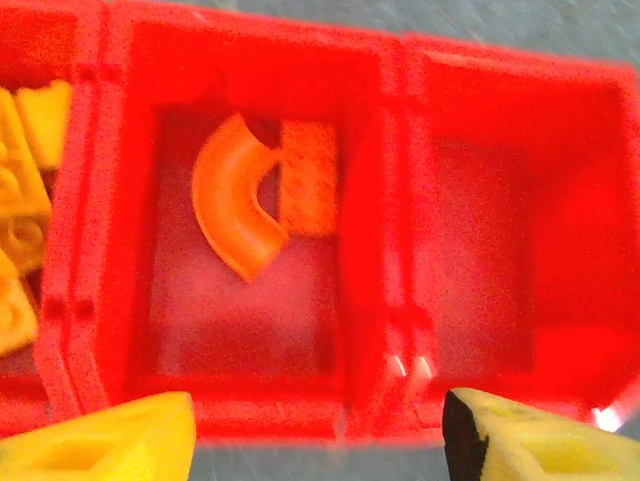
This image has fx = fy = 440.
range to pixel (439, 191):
10.5 inches
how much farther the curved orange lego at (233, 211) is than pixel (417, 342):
2.2 inches
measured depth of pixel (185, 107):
9.2 inches
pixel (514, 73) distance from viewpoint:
8.0 inches
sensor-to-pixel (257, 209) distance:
8.8 inches
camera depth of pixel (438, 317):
9.9 inches
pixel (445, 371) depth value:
9.6 inches
